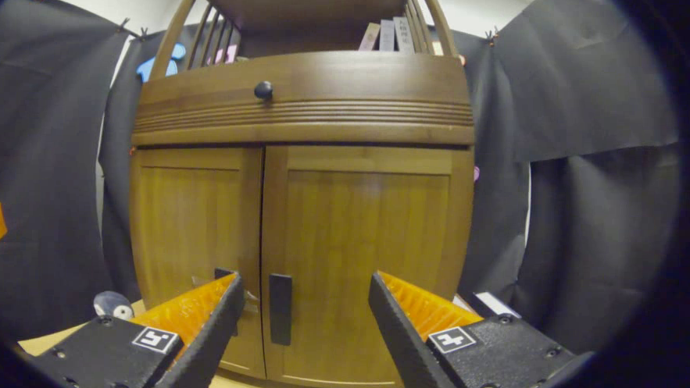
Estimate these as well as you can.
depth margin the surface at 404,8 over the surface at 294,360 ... 20.5 centimetres
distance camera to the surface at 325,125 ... 29.4 centimetres
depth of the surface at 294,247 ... 32.0 centimetres
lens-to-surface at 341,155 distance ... 30.8 centimetres
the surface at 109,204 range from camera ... 63.8 centimetres
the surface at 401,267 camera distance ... 31.4 centimetres
